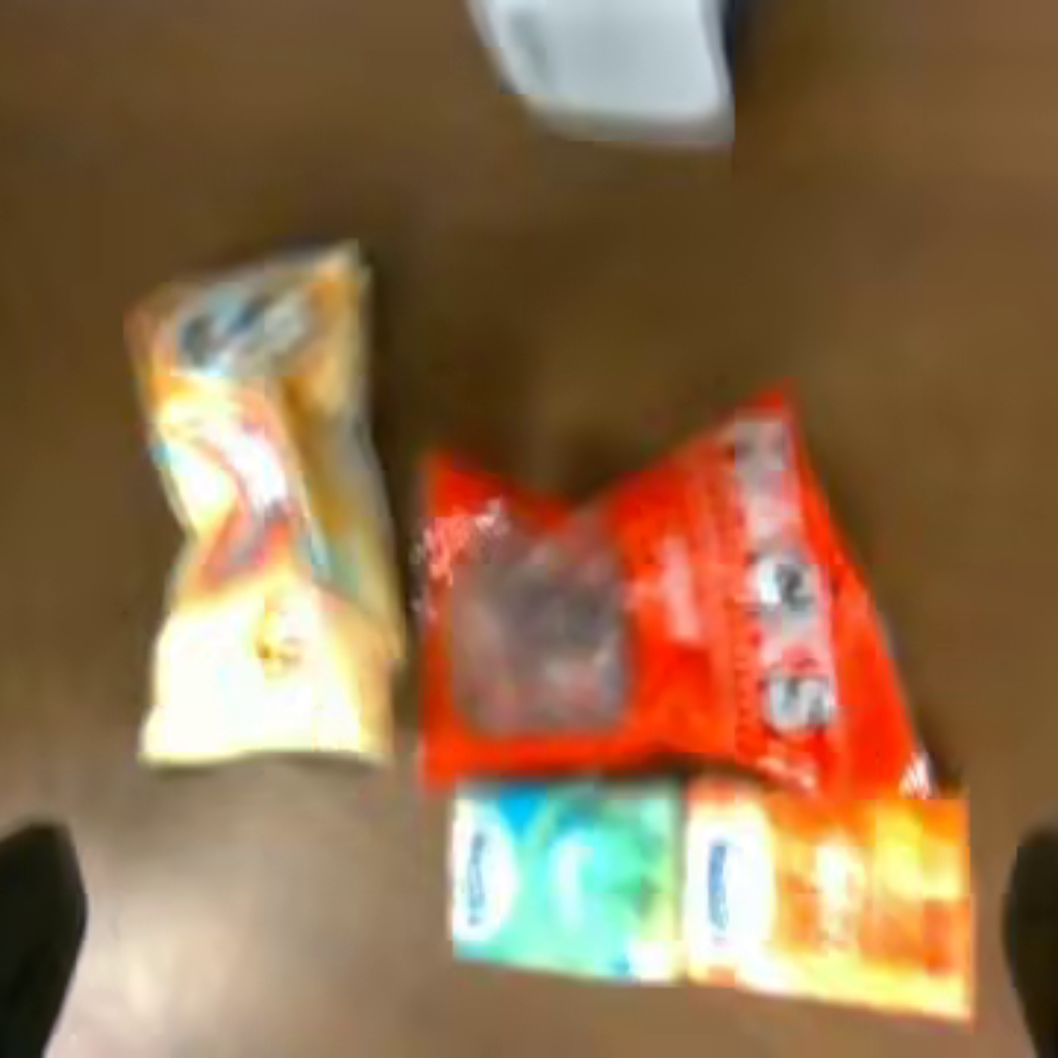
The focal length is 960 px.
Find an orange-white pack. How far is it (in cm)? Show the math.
Location: (653, 630)
Edge pixels: (424, 593), (868, 593)
Size in pixels = 868 - 424 = 444 px
Real size ≈ 13.8 cm
Distance = focal length · real size / size in pixels = 960 · 13.8 / 444 = 29.8 cm
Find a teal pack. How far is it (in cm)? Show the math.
Location: (562, 847)
Edge pixels: (562, 969), (567, 781)
Size in pixels = √((567 - 562)² + (969 - 781)²) = 188 px
Real size ≈ 5.3 cm
Distance = focal length · real size / size in pixels = 960 · 5.3 / 188 = 27.1 cm
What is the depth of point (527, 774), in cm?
30.4
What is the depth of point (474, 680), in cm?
30.7
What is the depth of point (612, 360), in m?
0.350
